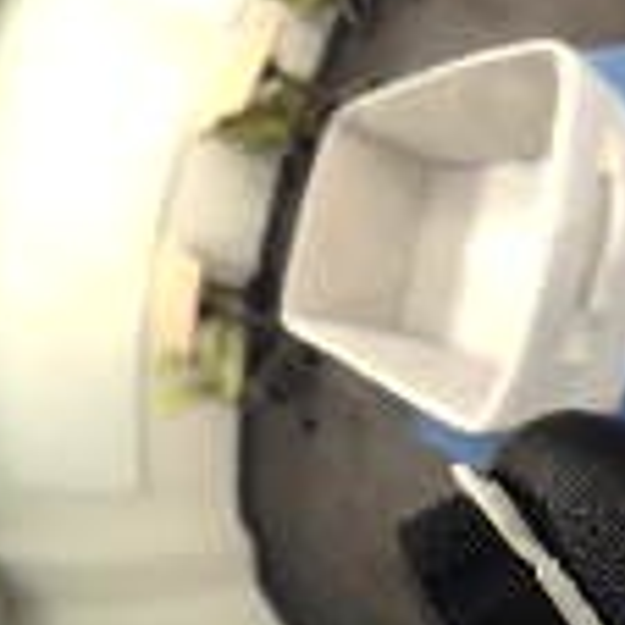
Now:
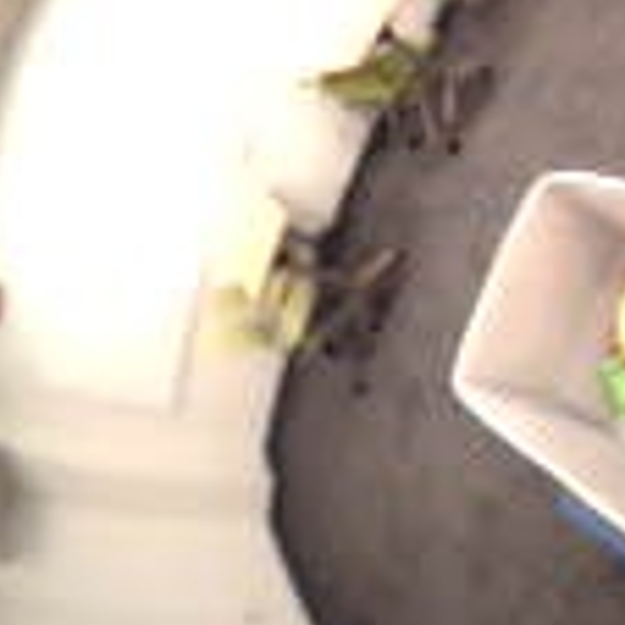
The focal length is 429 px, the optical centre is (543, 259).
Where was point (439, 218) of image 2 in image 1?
hidden
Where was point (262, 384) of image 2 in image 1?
[221, 442]
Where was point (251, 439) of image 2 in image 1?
[222, 500]
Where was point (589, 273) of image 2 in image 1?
[398, 203]
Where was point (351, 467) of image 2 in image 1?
[317, 505]
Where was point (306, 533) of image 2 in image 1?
[294, 584]
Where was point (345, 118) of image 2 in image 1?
[250, 164]
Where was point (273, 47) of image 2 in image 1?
[170, 105]
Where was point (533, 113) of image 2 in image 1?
hidden
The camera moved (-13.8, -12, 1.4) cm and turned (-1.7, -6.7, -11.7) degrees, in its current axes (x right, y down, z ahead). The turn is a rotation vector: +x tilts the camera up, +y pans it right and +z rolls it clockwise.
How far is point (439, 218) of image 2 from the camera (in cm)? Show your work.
Same point in image 1: hidden, so can't triangulate
Estimated depth ≈ 198.9 cm
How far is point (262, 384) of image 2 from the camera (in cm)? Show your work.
Same point in image 1: (221, 442)
Lens distortion: too large to triangulate
Estimated depth ≈ 242.0 cm
